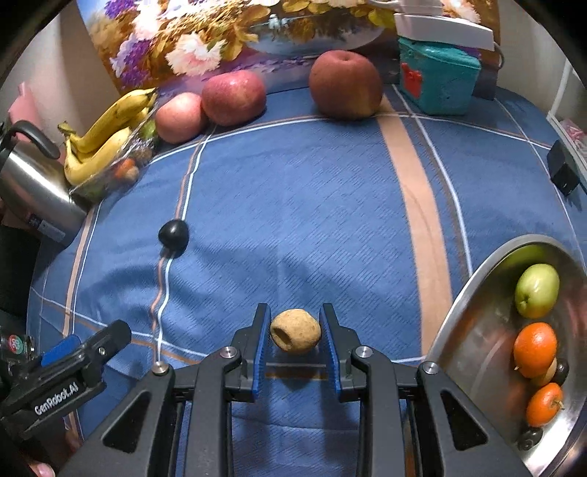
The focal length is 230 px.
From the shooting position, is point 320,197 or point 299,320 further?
point 320,197

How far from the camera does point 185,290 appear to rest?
165 millimetres

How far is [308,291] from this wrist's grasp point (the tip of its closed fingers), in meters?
0.02

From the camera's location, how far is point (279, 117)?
0.725 ft

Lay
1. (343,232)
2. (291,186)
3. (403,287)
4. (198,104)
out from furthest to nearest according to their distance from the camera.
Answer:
(198,104) > (291,186) > (343,232) > (403,287)

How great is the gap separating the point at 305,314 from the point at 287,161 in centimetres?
13.5

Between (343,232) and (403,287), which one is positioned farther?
(343,232)

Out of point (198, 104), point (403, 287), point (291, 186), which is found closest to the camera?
point (403, 287)

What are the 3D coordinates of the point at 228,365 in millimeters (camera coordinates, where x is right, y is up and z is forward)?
(-23, -41, 71)

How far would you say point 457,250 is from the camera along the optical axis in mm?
127

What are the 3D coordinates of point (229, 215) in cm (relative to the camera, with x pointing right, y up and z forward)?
(-5.3, 3.0, 18.1)

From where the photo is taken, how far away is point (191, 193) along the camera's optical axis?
0.20 metres

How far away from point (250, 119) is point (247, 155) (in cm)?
6.5

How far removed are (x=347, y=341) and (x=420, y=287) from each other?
7.2 cm

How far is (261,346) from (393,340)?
83 mm

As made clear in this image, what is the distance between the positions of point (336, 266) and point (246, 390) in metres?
0.10

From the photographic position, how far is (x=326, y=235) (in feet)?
0.50

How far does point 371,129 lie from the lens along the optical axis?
18.4cm

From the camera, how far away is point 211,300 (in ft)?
0.52

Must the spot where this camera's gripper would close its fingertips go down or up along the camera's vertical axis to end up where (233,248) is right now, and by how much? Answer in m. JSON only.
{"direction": "up", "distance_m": 0.039}

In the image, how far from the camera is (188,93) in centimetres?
21.3

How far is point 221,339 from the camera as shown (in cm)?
14.5

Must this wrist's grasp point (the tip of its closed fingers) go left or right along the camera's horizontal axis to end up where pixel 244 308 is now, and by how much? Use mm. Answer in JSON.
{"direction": "left", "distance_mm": 35}

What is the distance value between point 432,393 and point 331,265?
102 millimetres

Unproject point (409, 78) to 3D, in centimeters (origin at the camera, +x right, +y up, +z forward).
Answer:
(13.4, 20.0, 17.4)

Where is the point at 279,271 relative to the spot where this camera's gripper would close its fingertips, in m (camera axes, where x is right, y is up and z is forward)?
(-0.010, 0.023, 0.023)
